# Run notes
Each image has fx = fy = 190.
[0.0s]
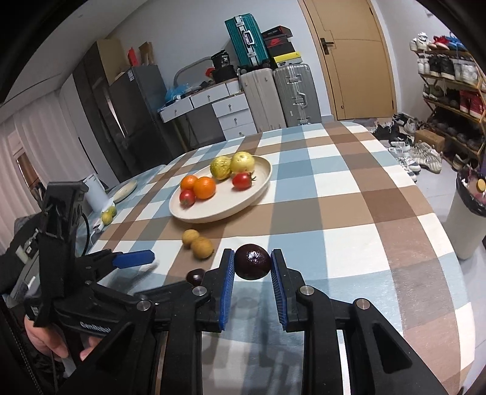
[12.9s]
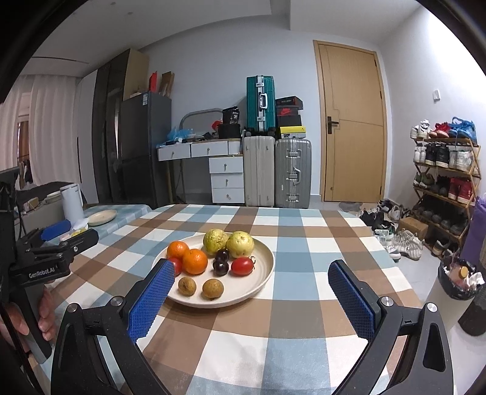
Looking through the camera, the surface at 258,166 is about 172.3 cm away.
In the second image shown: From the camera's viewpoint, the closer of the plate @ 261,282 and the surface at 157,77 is the plate @ 261,282.
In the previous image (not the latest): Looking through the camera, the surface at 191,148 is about 218.5 cm away.
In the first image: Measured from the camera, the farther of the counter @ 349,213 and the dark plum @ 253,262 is the counter.
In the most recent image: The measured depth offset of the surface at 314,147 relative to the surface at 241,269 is 178.5 cm.
